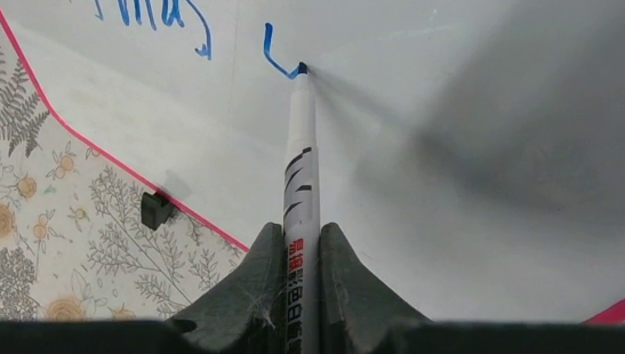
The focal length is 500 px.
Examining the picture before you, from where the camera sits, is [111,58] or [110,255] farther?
[110,255]

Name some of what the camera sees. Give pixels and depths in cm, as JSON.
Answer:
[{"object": "board", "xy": [525, 31], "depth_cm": 11.9}, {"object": "white marker", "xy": [301, 191], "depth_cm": 13.3}]

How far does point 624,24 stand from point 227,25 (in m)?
0.124

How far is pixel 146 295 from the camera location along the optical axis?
1.222 ft

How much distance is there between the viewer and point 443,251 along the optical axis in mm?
201

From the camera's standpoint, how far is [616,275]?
15.6 centimetres

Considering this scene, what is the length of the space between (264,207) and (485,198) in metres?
0.134

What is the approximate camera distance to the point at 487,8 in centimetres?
12.0

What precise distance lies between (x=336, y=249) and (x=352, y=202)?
99 mm

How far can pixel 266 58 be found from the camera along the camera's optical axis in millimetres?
179

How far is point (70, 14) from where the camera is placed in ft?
0.791

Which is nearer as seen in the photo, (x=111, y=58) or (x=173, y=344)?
(x=173, y=344)

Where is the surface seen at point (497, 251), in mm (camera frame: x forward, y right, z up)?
(182, 68, -27)

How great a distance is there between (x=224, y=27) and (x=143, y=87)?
0.090m

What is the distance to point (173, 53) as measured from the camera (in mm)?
214

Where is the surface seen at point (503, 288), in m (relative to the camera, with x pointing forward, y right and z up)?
(0.196, 0.075, -0.044)

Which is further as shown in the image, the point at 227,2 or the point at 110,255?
the point at 110,255

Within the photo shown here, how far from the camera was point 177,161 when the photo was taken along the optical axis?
294 mm
